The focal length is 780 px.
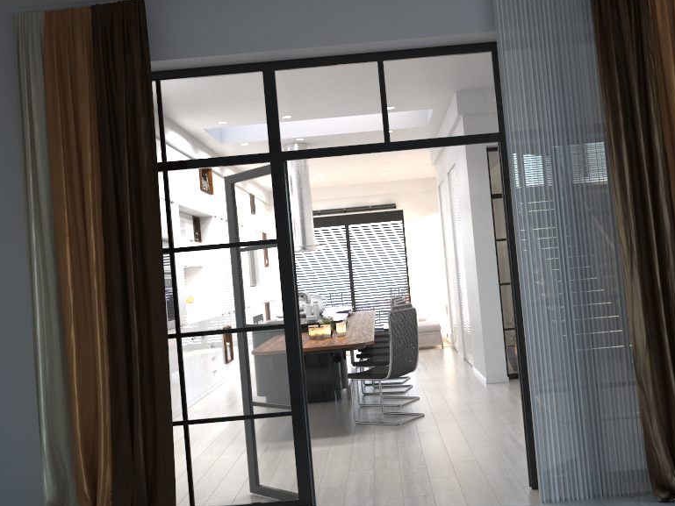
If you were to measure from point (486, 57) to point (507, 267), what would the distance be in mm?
4626

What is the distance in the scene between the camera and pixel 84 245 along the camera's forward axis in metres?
4.46

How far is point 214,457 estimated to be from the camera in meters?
4.70

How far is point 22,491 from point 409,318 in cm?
369

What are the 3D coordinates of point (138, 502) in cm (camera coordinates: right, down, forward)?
(-109, 137, 432)

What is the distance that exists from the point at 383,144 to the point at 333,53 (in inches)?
24.3

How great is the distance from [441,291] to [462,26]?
12935 millimetres

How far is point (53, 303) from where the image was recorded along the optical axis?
176 inches

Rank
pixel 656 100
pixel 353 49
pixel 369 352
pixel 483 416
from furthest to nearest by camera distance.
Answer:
pixel 369 352, pixel 483 416, pixel 353 49, pixel 656 100

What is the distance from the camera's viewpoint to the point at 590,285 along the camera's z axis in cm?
434

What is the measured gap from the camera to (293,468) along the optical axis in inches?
184

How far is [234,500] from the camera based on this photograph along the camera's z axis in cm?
469

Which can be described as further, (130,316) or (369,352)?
(369,352)

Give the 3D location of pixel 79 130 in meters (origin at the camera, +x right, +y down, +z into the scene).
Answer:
(-1.47, -0.70, 4.52)

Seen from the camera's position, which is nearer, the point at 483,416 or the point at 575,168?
the point at 575,168

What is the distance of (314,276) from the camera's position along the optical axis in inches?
695

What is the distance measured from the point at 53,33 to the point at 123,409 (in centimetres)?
218

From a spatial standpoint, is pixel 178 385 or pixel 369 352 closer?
pixel 178 385

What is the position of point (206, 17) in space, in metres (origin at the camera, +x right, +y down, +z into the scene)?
(-0.76, -1.37, 4.55)

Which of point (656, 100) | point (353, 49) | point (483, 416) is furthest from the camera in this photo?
point (483, 416)

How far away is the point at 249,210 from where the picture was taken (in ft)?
15.5

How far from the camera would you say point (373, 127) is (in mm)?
4700

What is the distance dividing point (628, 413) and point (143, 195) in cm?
298
